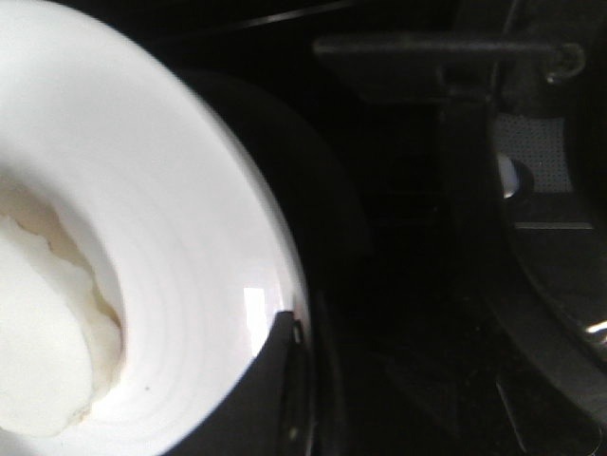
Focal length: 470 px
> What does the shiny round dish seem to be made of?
It seems to be made of glazed ceramic or a smooth, glossy plastic.
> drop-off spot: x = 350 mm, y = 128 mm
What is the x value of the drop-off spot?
350 mm
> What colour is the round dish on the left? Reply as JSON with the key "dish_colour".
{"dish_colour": "white"}
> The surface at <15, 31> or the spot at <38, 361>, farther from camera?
the spot at <38, 361>
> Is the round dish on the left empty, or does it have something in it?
It has something pale with an uneven edge in it.
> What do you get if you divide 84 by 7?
Dividing 84 by 7 gives 12.
